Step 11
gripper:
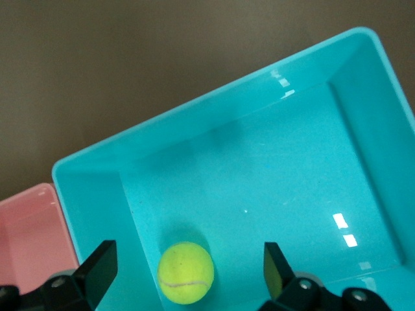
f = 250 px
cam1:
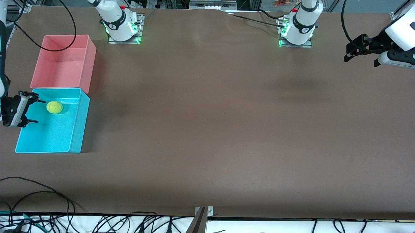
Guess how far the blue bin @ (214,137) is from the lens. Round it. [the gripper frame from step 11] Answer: 0.32 m
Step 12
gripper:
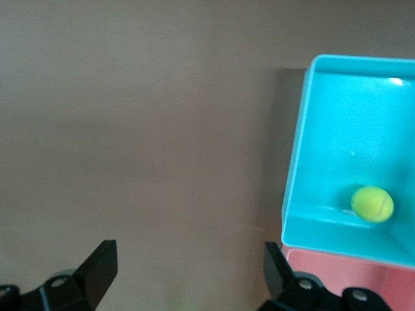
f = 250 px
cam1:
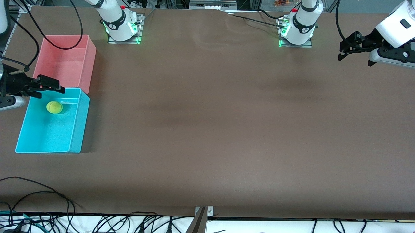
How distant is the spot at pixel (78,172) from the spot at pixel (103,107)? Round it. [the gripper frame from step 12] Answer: 0.18 m
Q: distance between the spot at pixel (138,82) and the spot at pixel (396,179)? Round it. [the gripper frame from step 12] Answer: 0.56 m
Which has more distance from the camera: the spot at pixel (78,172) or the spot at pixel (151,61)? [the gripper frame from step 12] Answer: the spot at pixel (78,172)
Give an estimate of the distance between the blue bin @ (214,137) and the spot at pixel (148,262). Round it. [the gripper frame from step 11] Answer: 0.19 m
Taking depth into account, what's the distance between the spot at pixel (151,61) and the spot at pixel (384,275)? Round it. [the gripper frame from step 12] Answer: 0.66 m
